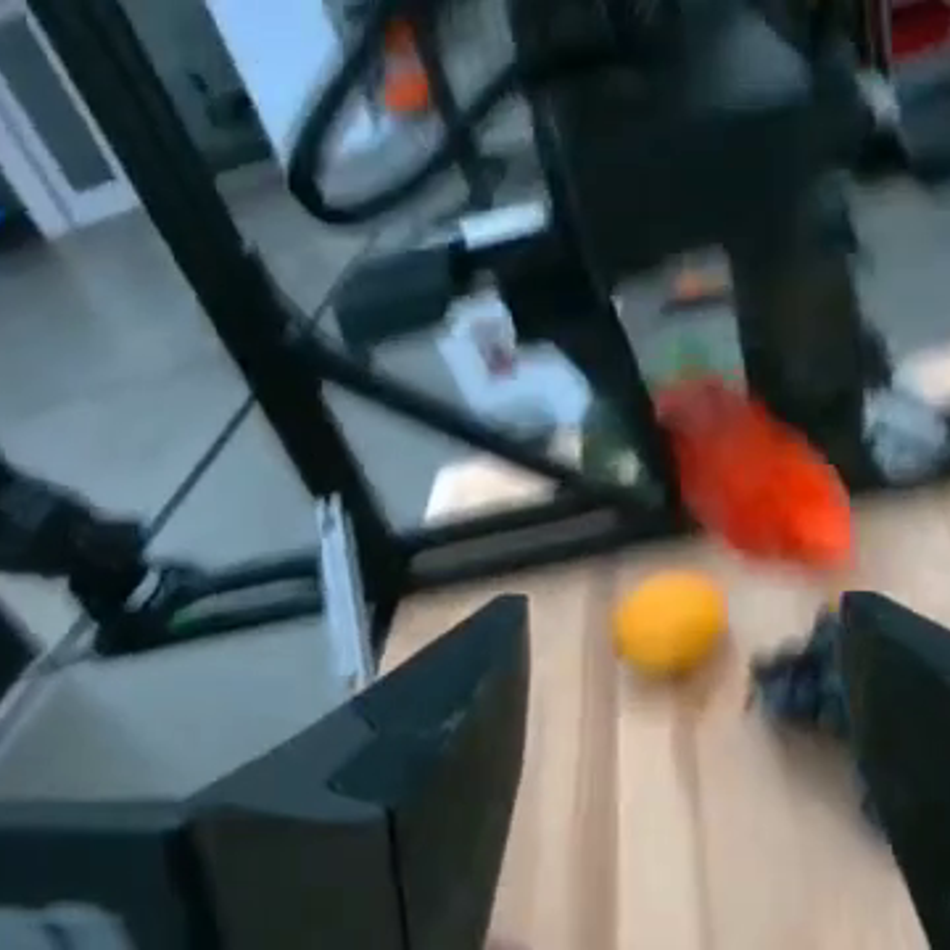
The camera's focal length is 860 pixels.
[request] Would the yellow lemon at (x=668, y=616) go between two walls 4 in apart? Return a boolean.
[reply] True
